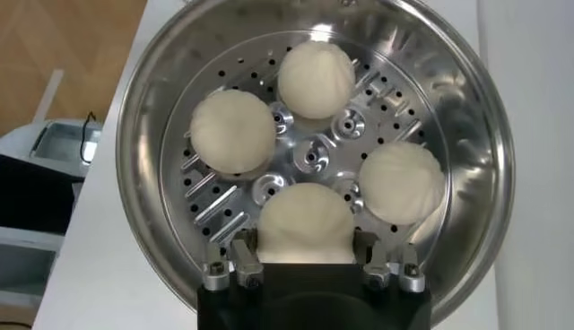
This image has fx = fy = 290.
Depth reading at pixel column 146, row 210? about 20.8 cm
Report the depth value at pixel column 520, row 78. about 49.6 cm
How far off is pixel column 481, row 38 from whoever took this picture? about 52.8 cm
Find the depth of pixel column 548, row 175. about 45.8 cm
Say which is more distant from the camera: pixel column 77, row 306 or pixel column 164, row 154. pixel column 77, row 306
